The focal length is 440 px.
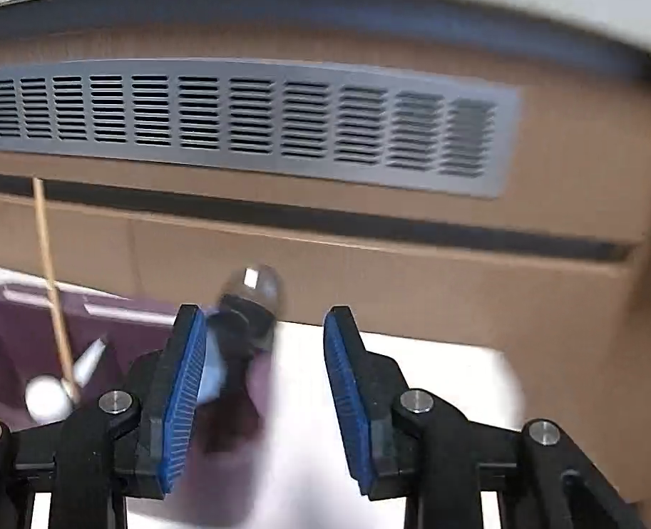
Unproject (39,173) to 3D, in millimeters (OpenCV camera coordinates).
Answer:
(-248, -74, 318)

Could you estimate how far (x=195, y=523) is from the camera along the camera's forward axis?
219mm

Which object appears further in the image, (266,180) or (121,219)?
(121,219)

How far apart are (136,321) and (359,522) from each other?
0.591 feet

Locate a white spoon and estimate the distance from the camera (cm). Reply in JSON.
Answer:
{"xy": [48, 396], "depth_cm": 16.2}

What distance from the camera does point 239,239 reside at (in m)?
0.339

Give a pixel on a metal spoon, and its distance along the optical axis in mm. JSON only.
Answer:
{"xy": [248, 314], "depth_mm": 203}

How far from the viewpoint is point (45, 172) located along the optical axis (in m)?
0.317

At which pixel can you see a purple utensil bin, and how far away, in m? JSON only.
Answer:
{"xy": [9, 349], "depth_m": 0.228}

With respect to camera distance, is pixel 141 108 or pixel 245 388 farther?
pixel 141 108

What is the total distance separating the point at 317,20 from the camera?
245mm

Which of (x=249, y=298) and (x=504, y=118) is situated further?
(x=504, y=118)

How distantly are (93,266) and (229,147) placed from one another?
0.613ft

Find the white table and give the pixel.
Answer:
[413, 373]

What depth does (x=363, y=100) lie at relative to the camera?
0.271m

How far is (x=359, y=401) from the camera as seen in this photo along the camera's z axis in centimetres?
8.7

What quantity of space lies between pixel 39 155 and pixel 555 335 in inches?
19.19

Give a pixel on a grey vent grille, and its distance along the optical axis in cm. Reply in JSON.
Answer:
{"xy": [209, 121], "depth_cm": 28.5}

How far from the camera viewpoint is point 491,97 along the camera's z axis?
10.33 inches

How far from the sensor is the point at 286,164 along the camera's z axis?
0.299 metres

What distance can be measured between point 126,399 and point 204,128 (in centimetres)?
25.0

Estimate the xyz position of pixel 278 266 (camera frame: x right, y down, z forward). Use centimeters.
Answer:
(-3.7, 0.2, 34.9)

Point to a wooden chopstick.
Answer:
(52,288)
